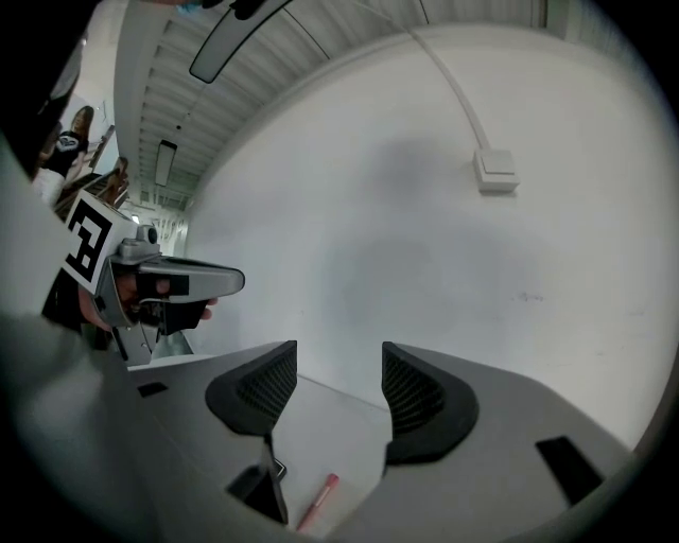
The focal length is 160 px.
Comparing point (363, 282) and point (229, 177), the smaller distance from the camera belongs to point (363, 282).
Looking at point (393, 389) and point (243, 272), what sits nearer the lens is point (393, 389).
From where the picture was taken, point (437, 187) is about 31.3 cm away.
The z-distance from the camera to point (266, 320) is 59.6 cm.
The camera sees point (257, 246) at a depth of 66.3 cm.
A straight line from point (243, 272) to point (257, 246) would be 16.8 cm long.
